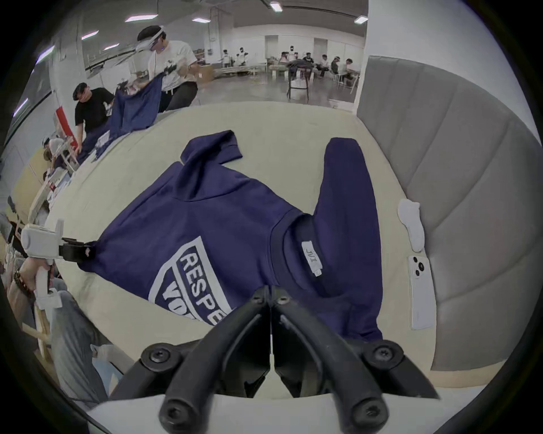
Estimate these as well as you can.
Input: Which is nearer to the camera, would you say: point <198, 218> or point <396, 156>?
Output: point <198, 218>
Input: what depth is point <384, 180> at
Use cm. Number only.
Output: 38.4
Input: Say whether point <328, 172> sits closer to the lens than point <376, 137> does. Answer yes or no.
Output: yes
